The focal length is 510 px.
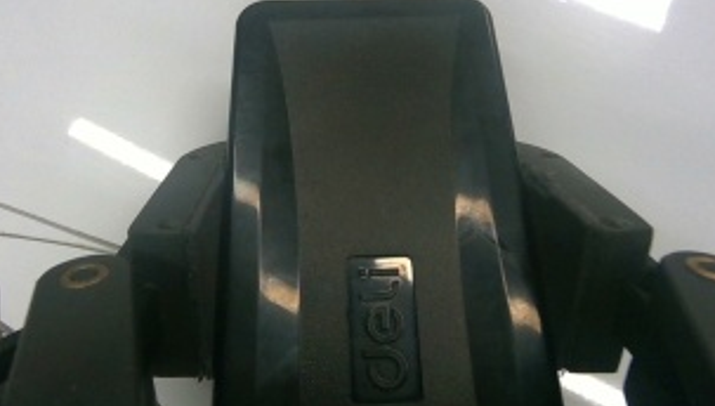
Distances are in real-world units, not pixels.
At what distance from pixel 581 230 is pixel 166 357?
0.204 ft

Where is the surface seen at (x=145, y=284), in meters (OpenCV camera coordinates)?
(-0.030, 0.011, 0.070)

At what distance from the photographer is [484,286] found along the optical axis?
78 mm

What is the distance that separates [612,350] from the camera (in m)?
0.080

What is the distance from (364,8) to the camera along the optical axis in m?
0.095

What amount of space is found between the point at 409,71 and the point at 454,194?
0.024 metres

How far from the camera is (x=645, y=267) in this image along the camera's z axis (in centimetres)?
7.5

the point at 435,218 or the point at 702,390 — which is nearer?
the point at 702,390

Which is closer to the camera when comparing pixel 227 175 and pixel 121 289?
pixel 121 289

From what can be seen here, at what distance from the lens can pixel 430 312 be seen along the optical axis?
77 mm

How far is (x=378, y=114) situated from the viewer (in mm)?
87

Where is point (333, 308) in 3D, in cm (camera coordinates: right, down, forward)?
(-0.4, 1.5, 7.6)

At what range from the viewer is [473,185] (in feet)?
0.275

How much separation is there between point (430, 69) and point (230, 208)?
0.042m

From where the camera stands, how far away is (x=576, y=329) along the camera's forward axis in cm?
7.8

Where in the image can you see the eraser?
(366, 211)

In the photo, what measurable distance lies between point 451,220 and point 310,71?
1.40 inches
